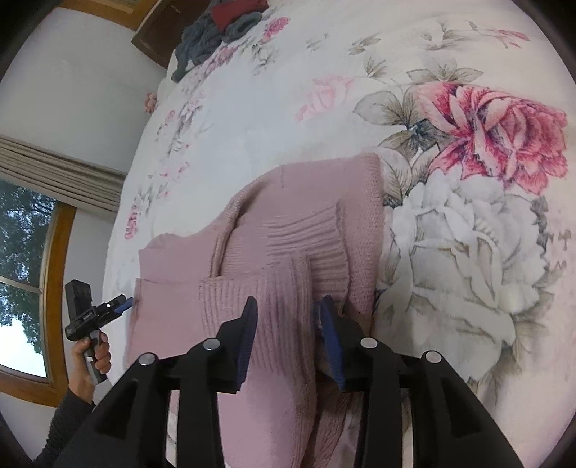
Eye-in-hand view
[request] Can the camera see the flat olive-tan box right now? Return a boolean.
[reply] false
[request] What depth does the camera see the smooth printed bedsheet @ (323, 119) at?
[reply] Approximately 0.183 meters.
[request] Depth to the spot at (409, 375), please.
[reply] It's roughly 0.062 meters from the lens.
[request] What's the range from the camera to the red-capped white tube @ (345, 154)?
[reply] I can't find the red-capped white tube in this picture.
